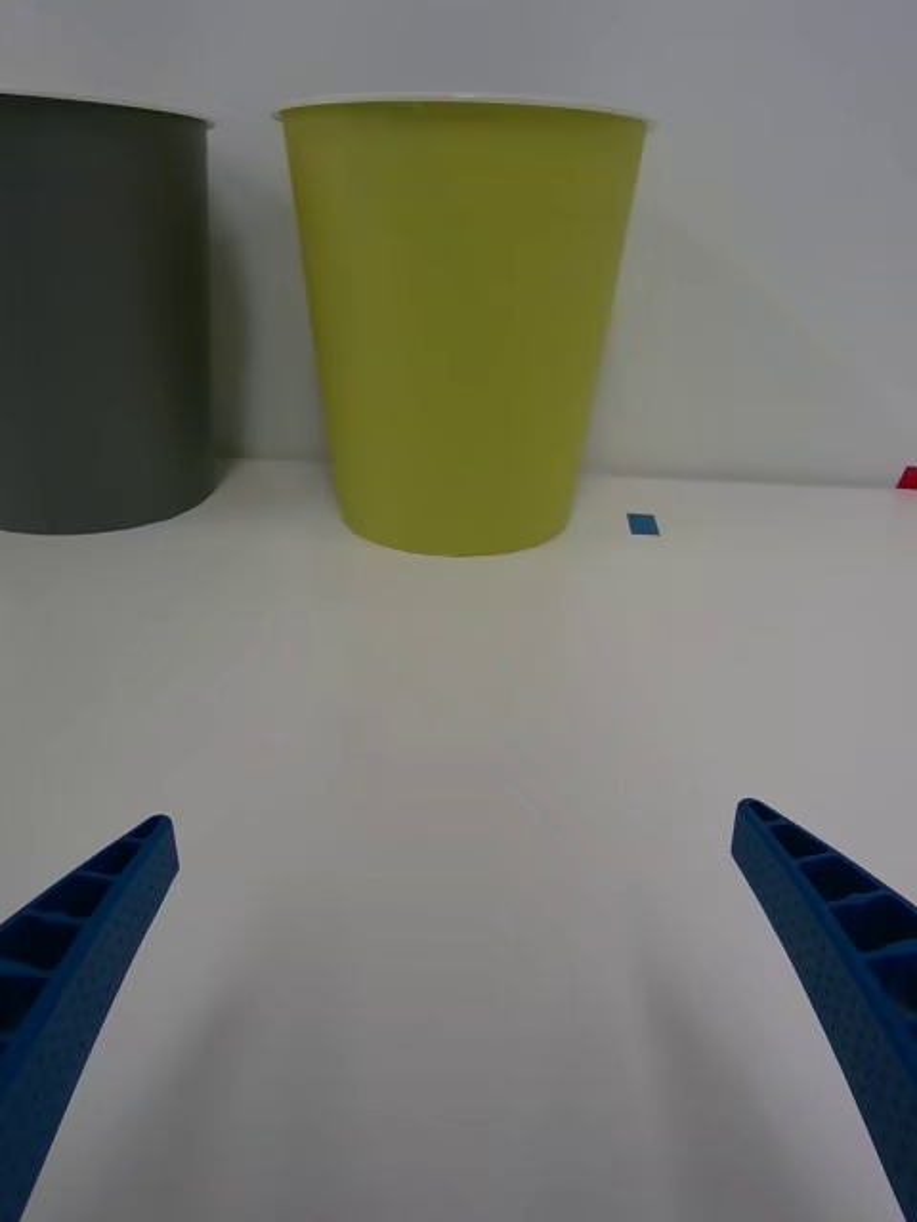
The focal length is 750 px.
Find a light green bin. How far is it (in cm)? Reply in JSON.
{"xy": [461, 327], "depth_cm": 37.9}
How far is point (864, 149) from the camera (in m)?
0.482
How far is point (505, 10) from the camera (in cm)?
45.5
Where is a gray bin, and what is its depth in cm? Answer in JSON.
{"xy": [96, 316], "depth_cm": 41.4}
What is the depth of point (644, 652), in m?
0.361
